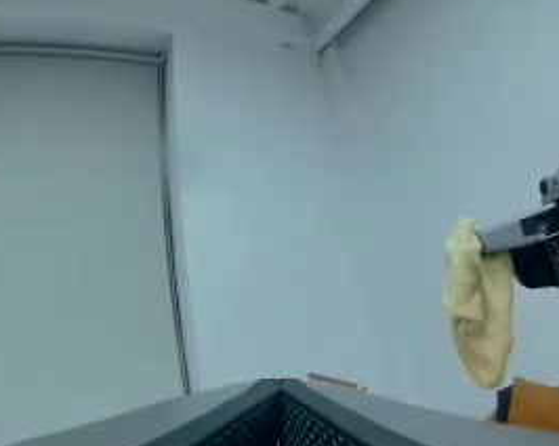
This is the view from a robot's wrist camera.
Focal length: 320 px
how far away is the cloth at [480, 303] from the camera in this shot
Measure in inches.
12.0 in.

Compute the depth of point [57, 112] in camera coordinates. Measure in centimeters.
126.9 cm.

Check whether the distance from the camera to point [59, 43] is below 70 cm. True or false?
False.

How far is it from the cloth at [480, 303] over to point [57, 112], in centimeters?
170.7 cm.

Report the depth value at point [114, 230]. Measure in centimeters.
132.6 cm.

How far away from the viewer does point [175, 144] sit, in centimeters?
139.4 cm.

